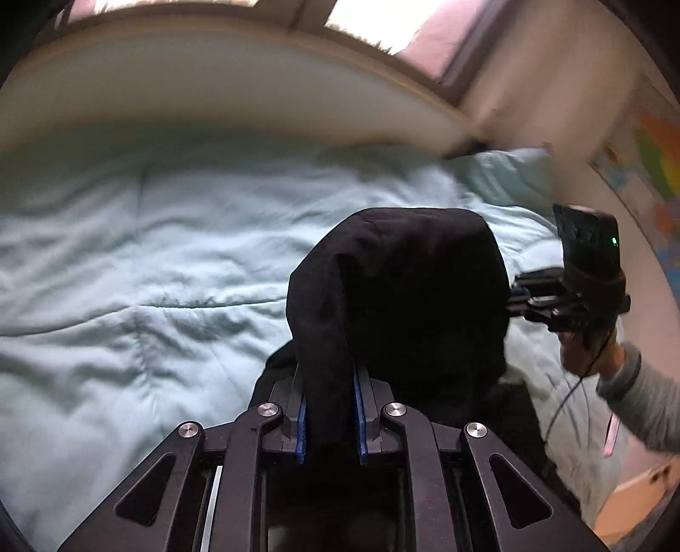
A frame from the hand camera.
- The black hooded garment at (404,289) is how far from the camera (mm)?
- 131 mm
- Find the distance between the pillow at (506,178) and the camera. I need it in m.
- 0.609 m
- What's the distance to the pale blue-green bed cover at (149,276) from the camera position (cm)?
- 22.0 cm
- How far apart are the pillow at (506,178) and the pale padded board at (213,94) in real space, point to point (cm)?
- 78.1 cm
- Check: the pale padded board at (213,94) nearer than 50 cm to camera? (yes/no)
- yes
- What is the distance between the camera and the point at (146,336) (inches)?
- 7.5 in
